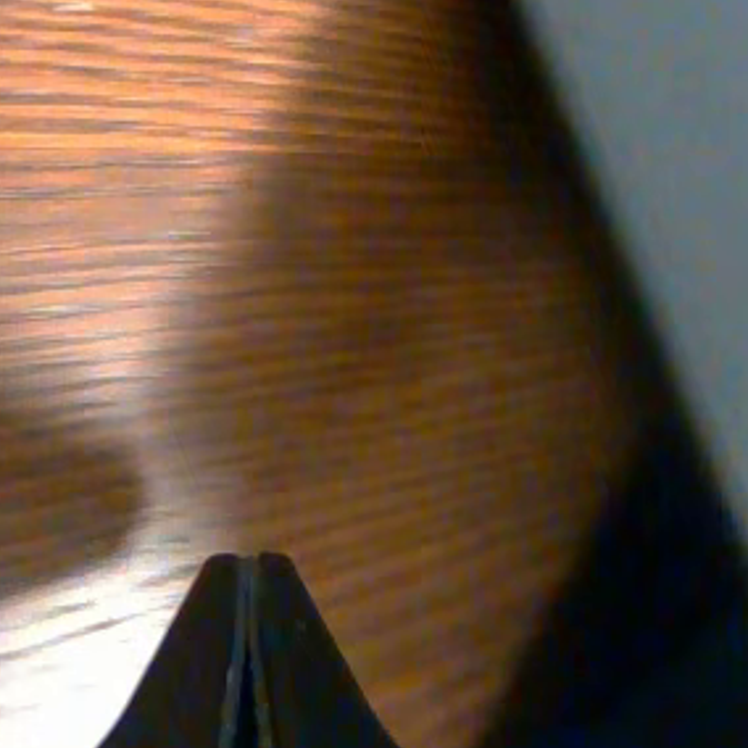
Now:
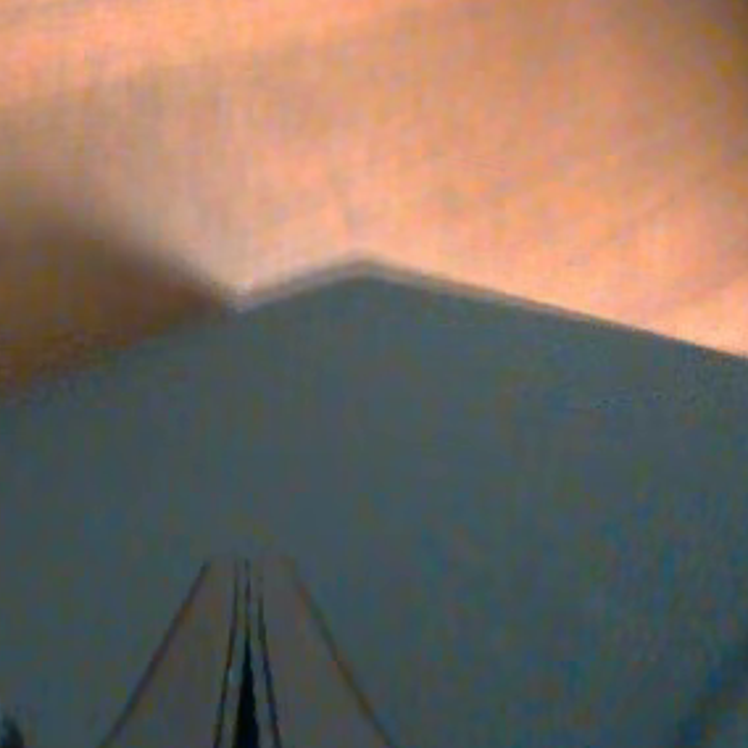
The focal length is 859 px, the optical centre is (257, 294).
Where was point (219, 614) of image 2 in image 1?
on the gripper
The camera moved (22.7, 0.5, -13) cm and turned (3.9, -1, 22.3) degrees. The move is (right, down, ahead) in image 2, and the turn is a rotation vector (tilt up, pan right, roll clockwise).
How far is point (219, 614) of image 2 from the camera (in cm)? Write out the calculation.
Same point in image 1: it moves with the camera, so can't triangulate
Depth ~ 7.7 cm
